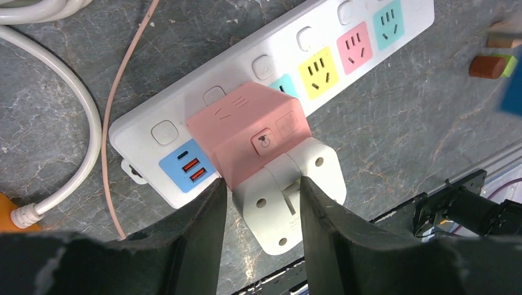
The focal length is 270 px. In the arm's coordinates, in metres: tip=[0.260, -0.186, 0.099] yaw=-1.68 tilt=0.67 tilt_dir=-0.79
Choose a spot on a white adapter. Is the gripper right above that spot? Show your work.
White adapter: at (265, 196)
Where the gripper would land: (261, 181)
Gap right in the image ≈ -0.004 m
Gap up in the image ≈ -0.002 m
Image right, in the arm's axes = (cos(yaw), sin(yaw)) = (cos(-1.68), sin(-1.68)) = (-0.109, -0.994)
Image up, in the arm's axes = (-sin(yaw), cos(yaw)) = (0.994, -0.109)
Move = gap right * image right + gap up * image up = -0.004 * (-0.109, -0.994) + (-0.002) * (0.994, -0.109) = (-0.002, 0.004) m
New position = tip + move = (0.260, -0.186) + (-0.002, 0.004) = (0.258, -0.182) m
Distance to move = sqrt((-0.002)^2 + 0.004^2) = 0.004 m
Lined up (within 0.02 m)? 0.004 < 0.02, so yes
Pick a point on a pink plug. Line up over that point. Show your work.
Pink plug: at (250, 126)
Where the gripper would land: (261, 181)
Gap right in the image ≈ -0.004 m
Gap up in the image ≈ 0.032 m
Image right, in the arm's axes = (cos(yaw), sin(yaw)) = (cos(-1.68), sin(-1.68)) = (-0.109, -0.994)
Image up, in the arm's axes = (-sin(yaw), cos(yaw)) = (0.994, -0.109)
Move = gap right * image right + gap up * image up = -0.004 * (-0.109, -0.994) + 0.032 * (0.994, -0.109) = (0.032, 0.000) m
New position = tip + move = (0.260, -0.186) + (0.032, 0.000) = (0.292, -0.186) m
Distance to move = sqrt(0.032^2 + 0.000^2) = 0.032 m
Lined up before moving (within 0.02 m)? 0.032 >= 0.02, so no
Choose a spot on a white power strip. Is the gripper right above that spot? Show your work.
White power strip: at (312, 51)
Where the gripper would land: (261, 181)
Gap right in the image ≈ 0.075 m
Gap up in the image ≈ 0.066 m
Image right, in the arm's axes = (cos(yaw), sin(yaw)) = (cos(-1.68), sin(-1.68)) = (-0.109, -0.994)
Image up, in the arm's axes = (-sin(yaw), cos(yaw)) = (0.994, -0.109)
Move = gap right * image right + gap up * image up = 0.075 * (-0.109, -0.994) + 0.066 * (0.994, -0.109) = (0.057, -0.082) m
New position = tip + move = (0.260, -0.186) + (0.057, -0.082) = (0.317, -0.268) m
Distance to move = sqrt(0.057^2 + (-0.082)^2) = 0.100 m
Lined up (within 0.02 m)? 0.100 >= 0.02, so no
